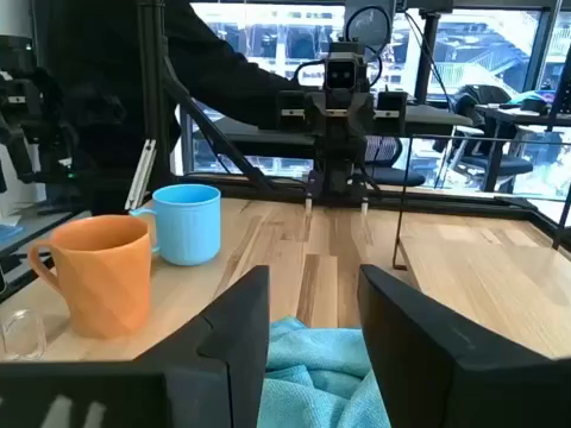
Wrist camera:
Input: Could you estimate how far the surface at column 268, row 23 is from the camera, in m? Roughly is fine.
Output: Roughly 3.07 metres.
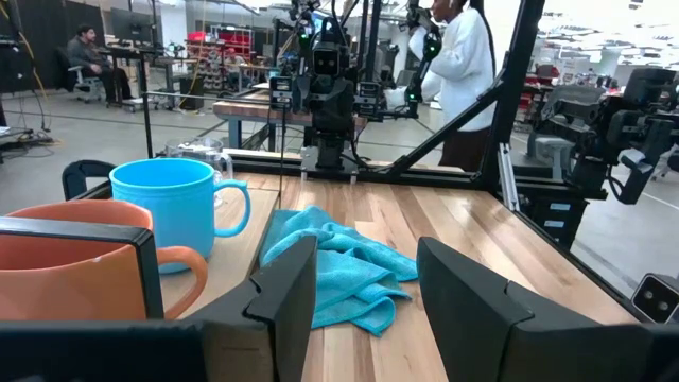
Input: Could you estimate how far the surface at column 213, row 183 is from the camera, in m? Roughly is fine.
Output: Roughly 0.33 metres.
